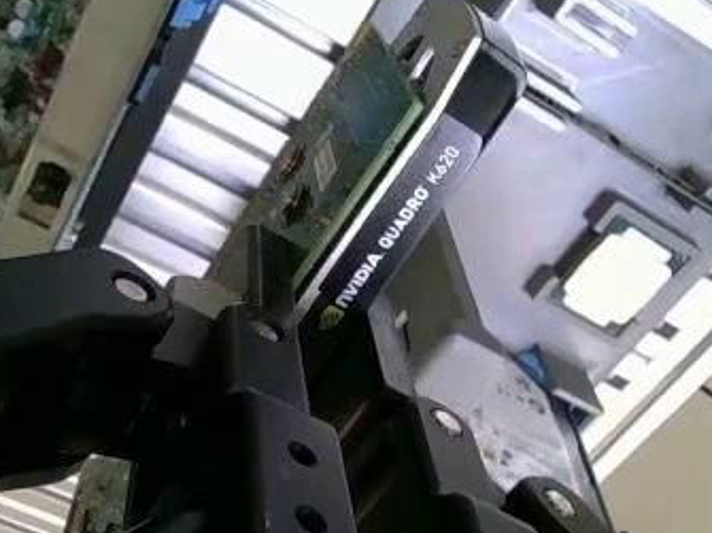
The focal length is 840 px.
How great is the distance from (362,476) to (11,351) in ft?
0.185

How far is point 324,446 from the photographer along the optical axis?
0.093 meters

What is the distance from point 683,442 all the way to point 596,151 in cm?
143.4

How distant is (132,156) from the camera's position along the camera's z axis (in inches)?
14.98

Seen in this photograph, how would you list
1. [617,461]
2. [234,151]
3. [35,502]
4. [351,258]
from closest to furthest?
1. [351,258]
2. [234,151]
3. [35,502]
4. [617,461]

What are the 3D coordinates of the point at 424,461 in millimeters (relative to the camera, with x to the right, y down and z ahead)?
(9, 25, 108)

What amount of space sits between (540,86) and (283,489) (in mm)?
322

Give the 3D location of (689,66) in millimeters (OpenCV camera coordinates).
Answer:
(148, -89, 397)

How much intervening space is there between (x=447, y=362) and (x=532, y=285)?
0.159 meters

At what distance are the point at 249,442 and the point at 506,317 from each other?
1.234ft

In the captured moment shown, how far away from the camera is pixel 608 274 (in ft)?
1.403

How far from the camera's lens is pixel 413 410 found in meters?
0.119

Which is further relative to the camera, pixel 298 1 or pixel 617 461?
pixel 617 461

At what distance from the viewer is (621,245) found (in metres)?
0.421

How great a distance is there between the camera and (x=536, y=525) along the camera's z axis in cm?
10.9

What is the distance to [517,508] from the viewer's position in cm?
11.2

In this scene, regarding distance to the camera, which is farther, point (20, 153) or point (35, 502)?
point (35, 502)

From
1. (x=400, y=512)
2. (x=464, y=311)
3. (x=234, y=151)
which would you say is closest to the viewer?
(x=400, y=512)

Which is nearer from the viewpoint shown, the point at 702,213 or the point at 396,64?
the point at 396,64

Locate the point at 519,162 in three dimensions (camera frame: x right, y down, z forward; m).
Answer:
(0.077, -0.049, 0.412)

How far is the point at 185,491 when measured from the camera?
3.70 inches

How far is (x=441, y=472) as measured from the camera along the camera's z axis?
105 millimetres

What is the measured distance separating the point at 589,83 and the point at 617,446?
8.97 inches
